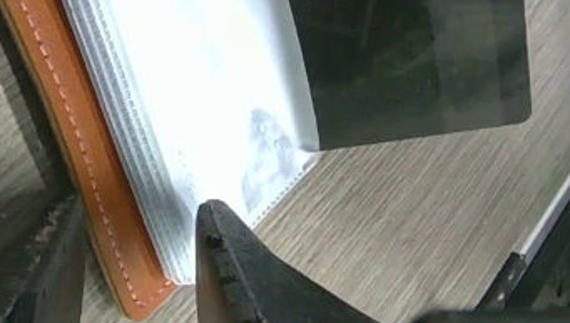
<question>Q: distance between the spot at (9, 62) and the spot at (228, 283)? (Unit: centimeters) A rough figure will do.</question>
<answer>7 centimeters</answer>
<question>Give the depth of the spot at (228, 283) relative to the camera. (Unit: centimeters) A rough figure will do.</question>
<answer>10 centimeters</answer>
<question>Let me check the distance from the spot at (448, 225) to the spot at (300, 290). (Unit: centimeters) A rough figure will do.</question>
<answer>20 centimeters</answer>
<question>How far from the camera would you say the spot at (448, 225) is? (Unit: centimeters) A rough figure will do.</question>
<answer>28 centimeters</answer>
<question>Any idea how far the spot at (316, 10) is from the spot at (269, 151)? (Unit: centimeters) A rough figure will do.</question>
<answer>3 centimeters</answer>
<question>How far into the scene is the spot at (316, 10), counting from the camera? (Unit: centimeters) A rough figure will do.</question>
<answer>17 centimeters</answer>
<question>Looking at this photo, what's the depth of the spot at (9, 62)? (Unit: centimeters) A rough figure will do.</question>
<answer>13 centimeters</answer>
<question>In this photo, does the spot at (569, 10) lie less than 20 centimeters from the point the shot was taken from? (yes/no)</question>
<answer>no</answer>
